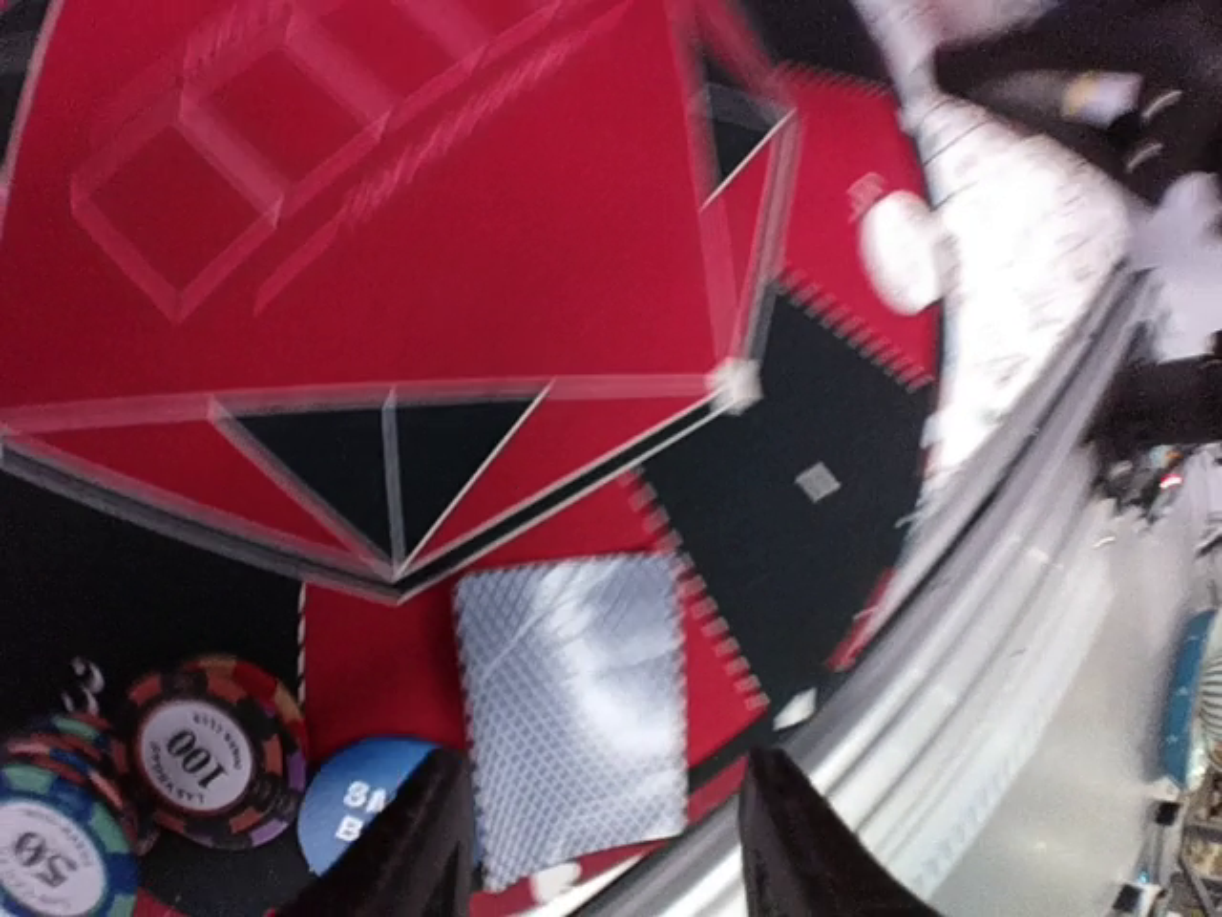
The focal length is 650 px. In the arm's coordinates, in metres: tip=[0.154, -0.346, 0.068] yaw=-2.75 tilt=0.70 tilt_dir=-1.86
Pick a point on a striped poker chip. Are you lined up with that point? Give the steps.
Striped poker chip: at (210, 763)
Spot straight below the gripper: (485, 682)
Gap right in the picture ~ -0.067 m
Gap up in the picture ~ -0.015 m
Picture right, in the arm's axes = (cos(yaw), sin(yaw)) = (cos(-2.75), sin(-2.75)) = (-0.924, -0.382)
Picture up, in the arm's axes = (-sin(yaw), cos(yaw)) = (0.382, -0.924)
Move = gap right * picture right + gap up * picture up = -0.067 * (-0.924, -0.382) + (-0.015) * (0.382, -0.924) = (0.056, 0.039) m
Goal = tip + move = (0.154, -0.346) + (0.056, 0.039) = (0.210, -0.307) m
Length of the move = sqrt(0.056**2 + 0.039**2) = 0.068 m
Lined up (within 0.02 m)? 0.068 >= 0.02, so no
